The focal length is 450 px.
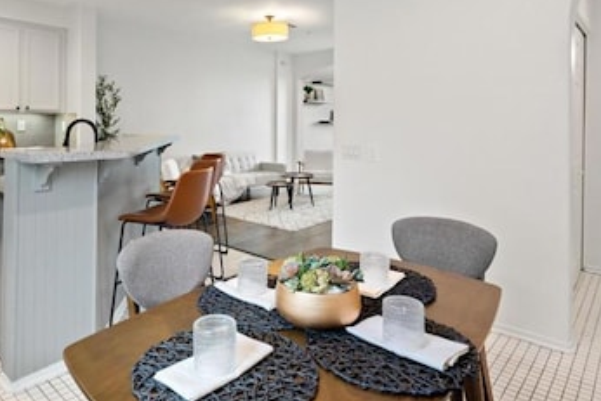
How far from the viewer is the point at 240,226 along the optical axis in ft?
18.5

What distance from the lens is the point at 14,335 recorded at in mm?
2138

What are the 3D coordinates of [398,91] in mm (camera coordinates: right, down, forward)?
(657, -778, 3154)

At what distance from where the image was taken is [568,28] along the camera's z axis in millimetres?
2593

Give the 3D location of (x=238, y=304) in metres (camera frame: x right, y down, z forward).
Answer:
(-0.21, 0.32, 1.48)

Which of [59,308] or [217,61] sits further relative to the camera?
[217,61]

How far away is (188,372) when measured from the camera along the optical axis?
1.07 m

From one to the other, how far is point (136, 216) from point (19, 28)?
3.49m

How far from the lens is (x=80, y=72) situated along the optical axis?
496cm

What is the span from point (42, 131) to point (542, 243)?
533 centimetres

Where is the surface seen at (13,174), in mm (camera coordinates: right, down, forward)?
(-1377, -124, 1989)

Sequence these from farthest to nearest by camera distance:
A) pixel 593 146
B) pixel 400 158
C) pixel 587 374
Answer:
1. pixel 593 146
2. pixel 400 158
3. pixel 587 374

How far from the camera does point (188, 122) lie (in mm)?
7114

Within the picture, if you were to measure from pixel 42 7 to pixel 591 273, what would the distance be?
6.13 m

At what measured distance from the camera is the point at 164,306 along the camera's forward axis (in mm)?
1464

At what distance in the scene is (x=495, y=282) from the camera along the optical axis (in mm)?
3027

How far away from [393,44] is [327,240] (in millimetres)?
2519

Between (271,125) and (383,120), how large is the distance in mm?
5749

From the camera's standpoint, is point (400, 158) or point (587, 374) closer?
point (587, 374)

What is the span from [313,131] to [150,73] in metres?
4.35

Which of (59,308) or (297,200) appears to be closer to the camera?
(59,308)

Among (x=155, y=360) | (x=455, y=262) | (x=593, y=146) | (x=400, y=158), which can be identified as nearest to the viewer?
(x=155, y=360)

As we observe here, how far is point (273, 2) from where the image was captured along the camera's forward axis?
508 centimetres
